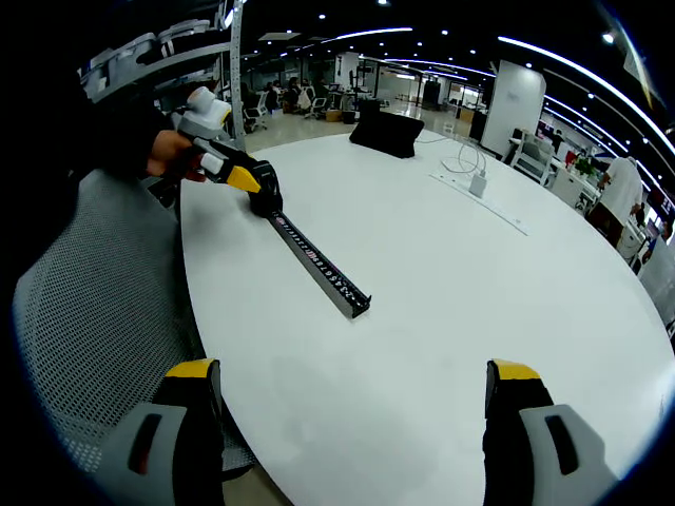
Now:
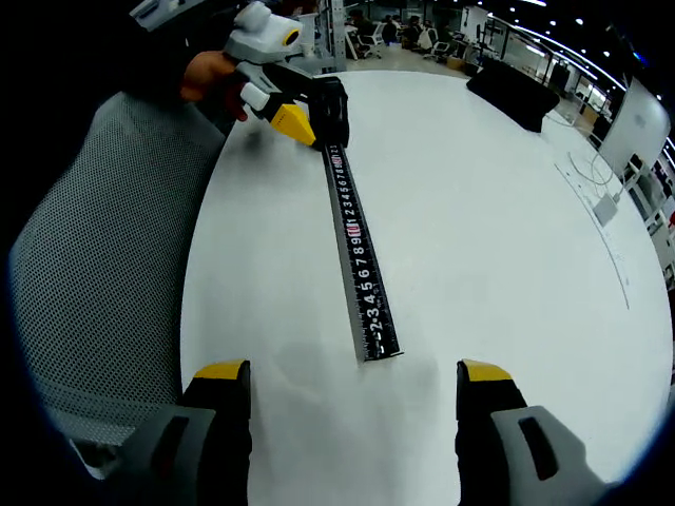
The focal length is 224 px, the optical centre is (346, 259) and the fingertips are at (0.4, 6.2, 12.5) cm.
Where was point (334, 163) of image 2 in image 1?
[280, 222]
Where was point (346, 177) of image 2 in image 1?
[292, 228]
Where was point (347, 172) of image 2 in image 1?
[291, 225]
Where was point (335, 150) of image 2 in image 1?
[276, 214]
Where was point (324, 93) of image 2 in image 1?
[262, 175]
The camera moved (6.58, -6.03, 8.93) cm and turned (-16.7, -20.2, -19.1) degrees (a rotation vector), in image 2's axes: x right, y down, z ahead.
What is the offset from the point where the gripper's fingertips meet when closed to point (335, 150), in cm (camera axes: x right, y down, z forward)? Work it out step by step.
Same point in image 1: (276, 214)
Lens distortion: small
Corrected for the turn = (276, 214) rotated by (16.7, 20.2, 19.1) degrees = (384, 134)
Disparity in x = 384 - 335 = 49 px
Pixels from centre = 384 - 346 = 38 px
Depth = (focal length * move right - pixels from centre * move ahead) / disparity = (224 * 6.58 - 38 * 8.93) / 49 = (1473.92 - 339.34) / 49 = 1134.58 / 49 = 23.2 cm
Right of the camera ≈ -1.2 cm
Down from the camera ≈ -12.4 cm
Offset = (right, down, depth) - fingertips = (-1.2, -12.4, 23.2) - (0.4, 6.2, 12.5) = (-1.6, -18.6, 10.7) cm
Between the fingers? no
